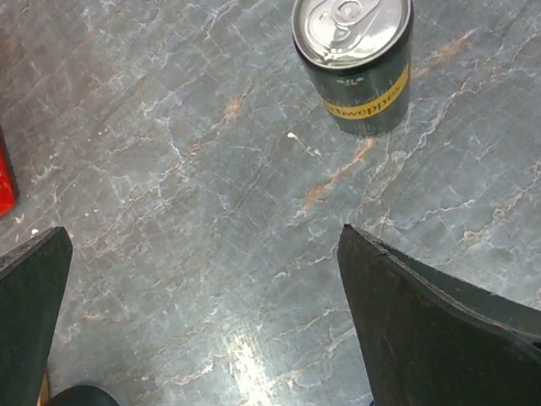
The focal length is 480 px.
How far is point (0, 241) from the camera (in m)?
0.482
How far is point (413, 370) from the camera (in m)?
0.097
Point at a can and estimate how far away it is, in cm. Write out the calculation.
Pixel: (352, 10)
Opposite edges: (296, 47), (410, 47)
Size in pixels = 410 − 296 = 114 px
Actual size ≈ 5.3 cm
Distance from the camera = focal length × actual size / size in pixels = 480 × 5.3 / 114 = 22.3 cm
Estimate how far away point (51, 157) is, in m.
0.471
